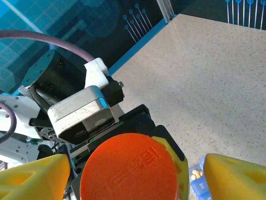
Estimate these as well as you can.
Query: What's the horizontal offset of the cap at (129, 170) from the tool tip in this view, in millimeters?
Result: 3 mm left
